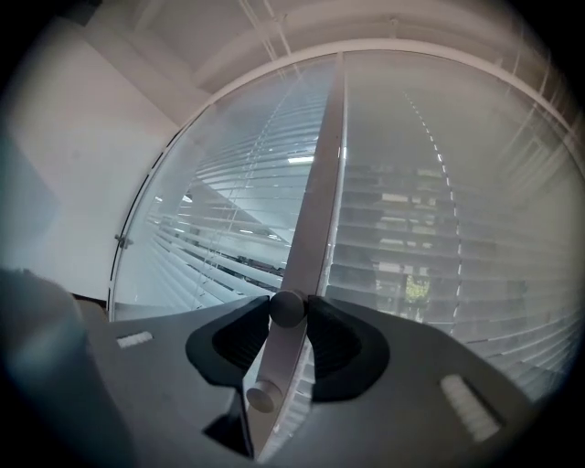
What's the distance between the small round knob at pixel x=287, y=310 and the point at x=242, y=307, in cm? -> That's roughly 4.1 cm.
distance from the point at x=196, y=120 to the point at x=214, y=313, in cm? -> ~131.3 cm
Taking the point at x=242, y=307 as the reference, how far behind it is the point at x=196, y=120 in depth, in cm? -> My estimate is 69.1 cm.
